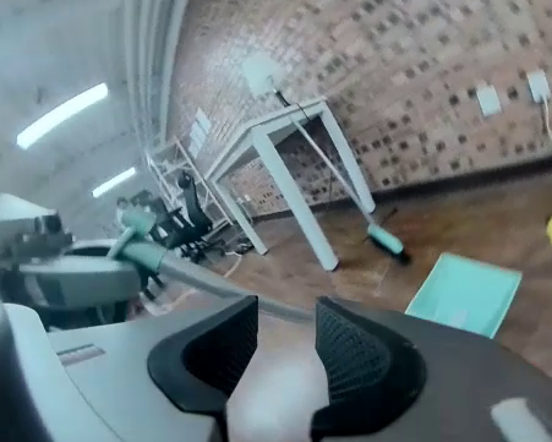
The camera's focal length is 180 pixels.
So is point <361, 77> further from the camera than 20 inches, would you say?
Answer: Yes
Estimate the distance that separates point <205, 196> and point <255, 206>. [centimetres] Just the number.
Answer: 151.7
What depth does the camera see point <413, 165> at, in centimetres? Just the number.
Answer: 82.9
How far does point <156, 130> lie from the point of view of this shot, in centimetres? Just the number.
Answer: 355.4
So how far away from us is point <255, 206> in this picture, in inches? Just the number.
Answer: 94.8
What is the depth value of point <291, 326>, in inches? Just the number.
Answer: 28.0
